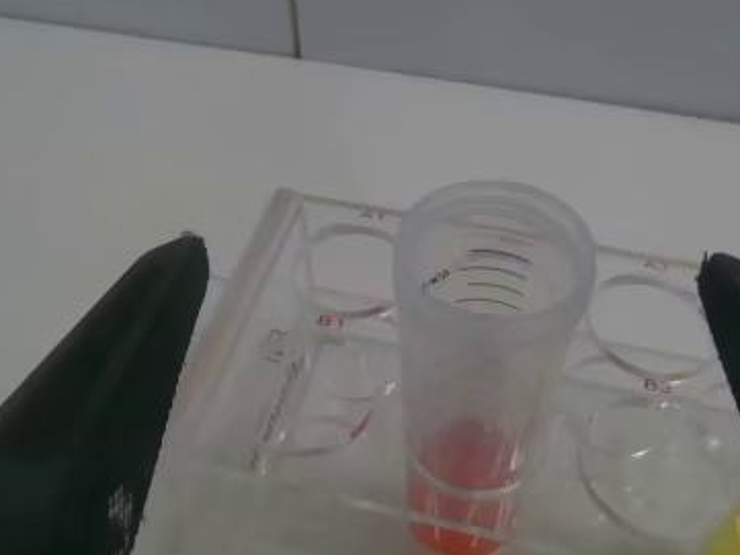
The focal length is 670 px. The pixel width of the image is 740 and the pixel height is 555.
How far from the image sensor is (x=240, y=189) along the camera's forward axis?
29.0 cm

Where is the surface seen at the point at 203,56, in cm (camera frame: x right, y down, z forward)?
(-8.9, -11.9, 36.4)

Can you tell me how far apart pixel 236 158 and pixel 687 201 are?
200 mm

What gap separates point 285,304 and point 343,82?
149 mm

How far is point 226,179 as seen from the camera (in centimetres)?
29.6

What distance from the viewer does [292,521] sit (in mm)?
192

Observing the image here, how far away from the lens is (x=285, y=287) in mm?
253

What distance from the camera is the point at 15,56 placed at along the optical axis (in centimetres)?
36.3

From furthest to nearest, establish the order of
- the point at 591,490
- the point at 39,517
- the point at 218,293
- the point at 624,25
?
the point at 624,25, the point at 218,293, the point at 591,490, the point at 39,517

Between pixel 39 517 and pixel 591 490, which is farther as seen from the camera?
pixel 591 490

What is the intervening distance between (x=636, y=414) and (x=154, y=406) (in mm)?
165

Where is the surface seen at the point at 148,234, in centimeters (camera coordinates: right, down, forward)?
(-8.9, -1.7, 27.2)

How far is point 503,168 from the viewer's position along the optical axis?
0.30 meters

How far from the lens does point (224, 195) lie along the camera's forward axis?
0.946ft

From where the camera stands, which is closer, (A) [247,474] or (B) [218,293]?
(A) [247,474]

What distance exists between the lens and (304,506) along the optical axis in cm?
19.4

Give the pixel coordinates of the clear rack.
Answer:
(283, 363)

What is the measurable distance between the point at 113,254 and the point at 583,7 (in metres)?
0.23
